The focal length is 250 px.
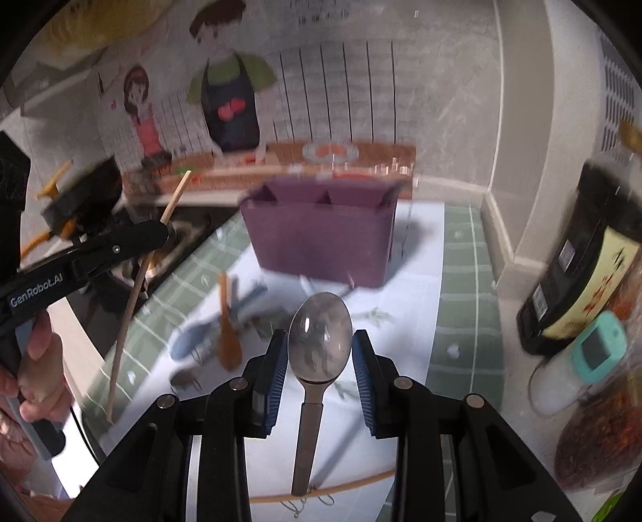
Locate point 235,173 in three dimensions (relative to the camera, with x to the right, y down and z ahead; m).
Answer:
(-0.211, -0.248, 0.554)

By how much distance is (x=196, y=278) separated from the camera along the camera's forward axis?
35.0cm

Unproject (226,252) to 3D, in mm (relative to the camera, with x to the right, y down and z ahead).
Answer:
(-157, -34, 391)

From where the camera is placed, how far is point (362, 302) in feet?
0.962

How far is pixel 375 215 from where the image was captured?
0.232 meters

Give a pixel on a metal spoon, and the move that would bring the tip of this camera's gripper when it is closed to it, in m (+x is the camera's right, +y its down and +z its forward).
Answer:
[319, 341], offset (-0.001, -0.001, -0.007)

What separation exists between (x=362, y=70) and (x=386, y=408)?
454 mm

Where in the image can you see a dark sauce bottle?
[582,273]

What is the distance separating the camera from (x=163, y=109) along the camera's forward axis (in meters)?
0.479

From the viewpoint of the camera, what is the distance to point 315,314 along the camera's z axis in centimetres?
13.3

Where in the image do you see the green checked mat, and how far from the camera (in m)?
[466,321], 0.241 m

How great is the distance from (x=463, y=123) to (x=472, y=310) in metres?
0.305

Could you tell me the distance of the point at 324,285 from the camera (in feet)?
1.047

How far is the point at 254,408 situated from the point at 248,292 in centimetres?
26.9

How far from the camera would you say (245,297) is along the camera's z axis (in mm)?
322

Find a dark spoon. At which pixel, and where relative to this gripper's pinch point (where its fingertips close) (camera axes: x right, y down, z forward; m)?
[185, 380], offset (-0.158, 0.088, 0.108)

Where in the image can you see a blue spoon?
(193, 341)

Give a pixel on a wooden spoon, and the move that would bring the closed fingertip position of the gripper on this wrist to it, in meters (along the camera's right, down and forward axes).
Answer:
[227, 341], offset (-0.110, 0.044, 0.137)

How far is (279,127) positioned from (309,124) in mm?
68

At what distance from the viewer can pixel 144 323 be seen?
279 millimetres

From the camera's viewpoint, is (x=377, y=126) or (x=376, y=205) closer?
(x=376, y=205)

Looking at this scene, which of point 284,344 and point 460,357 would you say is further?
point 460,357
